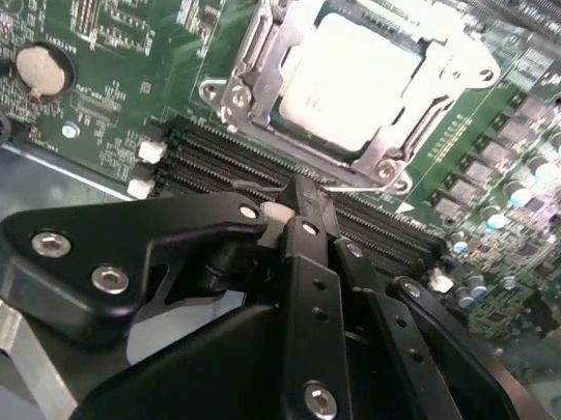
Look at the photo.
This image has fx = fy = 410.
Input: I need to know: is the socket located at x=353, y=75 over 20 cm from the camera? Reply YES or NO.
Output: NO
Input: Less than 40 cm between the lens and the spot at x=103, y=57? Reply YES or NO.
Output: YES
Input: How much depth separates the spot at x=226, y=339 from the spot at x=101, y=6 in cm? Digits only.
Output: 8.7
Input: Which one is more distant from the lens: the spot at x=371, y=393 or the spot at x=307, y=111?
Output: spot at x=307, y=111
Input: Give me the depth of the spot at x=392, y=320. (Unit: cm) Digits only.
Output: 9.2
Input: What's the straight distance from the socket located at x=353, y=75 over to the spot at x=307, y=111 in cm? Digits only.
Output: 2.3
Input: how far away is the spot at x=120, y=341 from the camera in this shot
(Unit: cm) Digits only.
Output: 7.0
